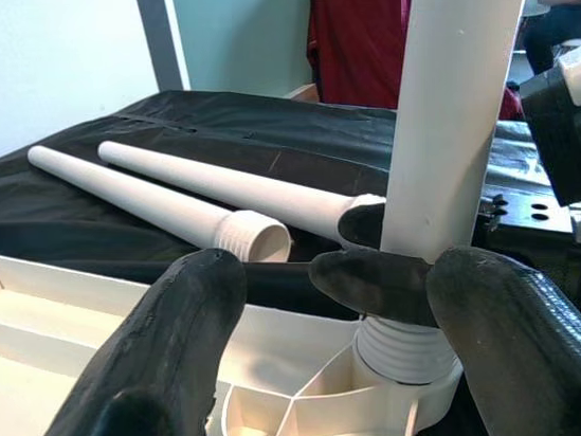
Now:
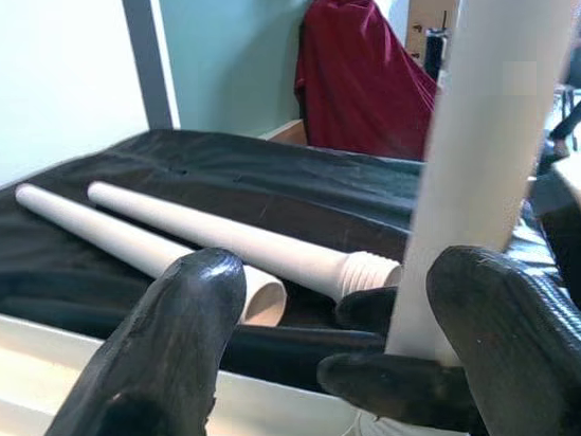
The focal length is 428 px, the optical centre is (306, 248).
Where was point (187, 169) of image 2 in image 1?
[198, 128]
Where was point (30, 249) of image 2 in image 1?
[43, 205]
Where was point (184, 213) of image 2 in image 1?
[193, 165]
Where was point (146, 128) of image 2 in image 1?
[156, 91]
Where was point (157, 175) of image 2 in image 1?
[167, 134]
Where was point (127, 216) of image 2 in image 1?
[137, 172]
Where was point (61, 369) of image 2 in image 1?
[73, 309]
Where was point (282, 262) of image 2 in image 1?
[288, 208]
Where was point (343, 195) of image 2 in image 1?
[354, 147]
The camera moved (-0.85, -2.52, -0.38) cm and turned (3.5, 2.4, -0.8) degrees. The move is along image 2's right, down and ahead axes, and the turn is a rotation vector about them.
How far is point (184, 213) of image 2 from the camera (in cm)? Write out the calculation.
Same point in image 1: (193, 165)
Lens distortion: small
Corrected for the turn = (193, 165) rotated by (-3.5, -2.4, 0.8) degrees = (176, 189)
Disparity in y = 189 - 213 = -24 px
Pixels from centre = 189 - 248 = -59 px
Depth = (focal length * move down - pixels from centre * move ahead) / disparity = (428 * (-2.52) - (-59) * (-0.38)) / (-24) = (-1078.56 - 22.42) / (-24) = -1100.98 / (-24) = 45.9 cm
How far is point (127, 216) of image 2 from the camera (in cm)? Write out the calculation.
Same point in image 1: (137, 172)
Lens distortion: small
Corrected for the turn = (137, 172) rotated by (-3.5, -2.4, 0.8) degrees = (118, 195)
Disparity in y = 195 - 216 = -21 px
Pixels from centre = 195 - 248 = -53 px
Depth = (focal length * move down - pixels from centre * move ahead) / disparity = (428 * (-2.52) - (-53) * (-0.38)) / (-21) = (-1078.56 - 20.14) / (-21) = -1098.7 / (-21) = 52.3 cm
